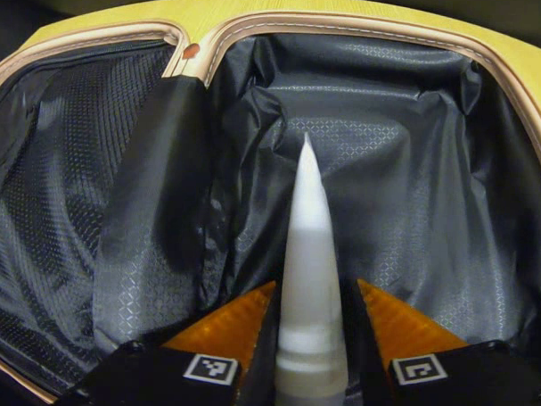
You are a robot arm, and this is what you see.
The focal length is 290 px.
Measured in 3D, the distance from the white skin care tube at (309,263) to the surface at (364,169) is 3.4 inches.
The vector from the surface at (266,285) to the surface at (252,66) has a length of 6.3 inches.
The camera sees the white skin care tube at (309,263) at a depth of 5.3 inches.
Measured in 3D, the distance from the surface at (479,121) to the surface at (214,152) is 7.8 inches.
